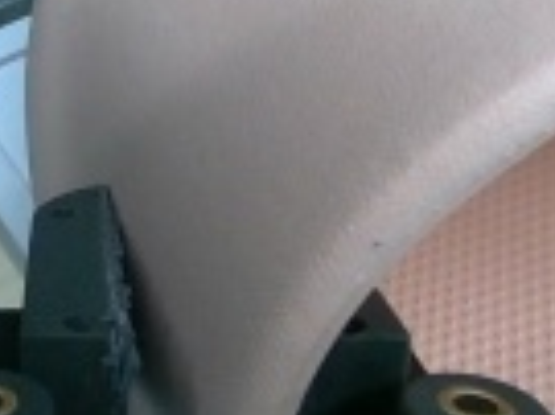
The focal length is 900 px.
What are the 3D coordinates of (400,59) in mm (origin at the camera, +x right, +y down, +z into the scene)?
(10, -12, 77)

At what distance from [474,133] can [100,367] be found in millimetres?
35

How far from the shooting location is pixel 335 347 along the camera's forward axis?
79mm

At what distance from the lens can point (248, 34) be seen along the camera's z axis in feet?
0.297

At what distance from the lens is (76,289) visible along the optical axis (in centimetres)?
8.0

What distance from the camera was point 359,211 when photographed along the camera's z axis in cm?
7.1

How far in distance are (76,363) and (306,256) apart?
0.83 inches

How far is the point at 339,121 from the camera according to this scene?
0.254 ft

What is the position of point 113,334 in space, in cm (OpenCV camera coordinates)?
(-1.4, 1.1, 7.6)

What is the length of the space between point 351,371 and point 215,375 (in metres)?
0.012

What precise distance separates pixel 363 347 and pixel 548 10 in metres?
0.031

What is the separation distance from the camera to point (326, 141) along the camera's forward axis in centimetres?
7.7

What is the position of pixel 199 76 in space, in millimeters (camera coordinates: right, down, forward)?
(-8, -14, 93)

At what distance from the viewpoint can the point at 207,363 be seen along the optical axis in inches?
3.04

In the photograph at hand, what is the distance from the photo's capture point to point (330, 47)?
0.271 feet

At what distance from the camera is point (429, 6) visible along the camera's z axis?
0.260 ft
